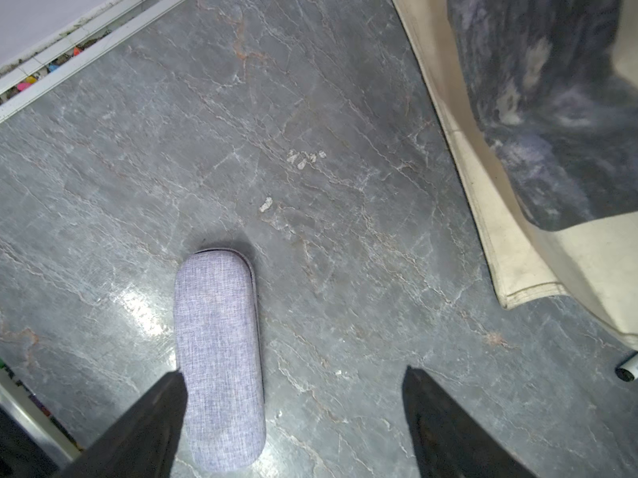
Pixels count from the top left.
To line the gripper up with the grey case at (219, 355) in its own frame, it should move 2.0 inches left and 3.1 inches down.
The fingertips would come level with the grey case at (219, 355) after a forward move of 3.3 inches.
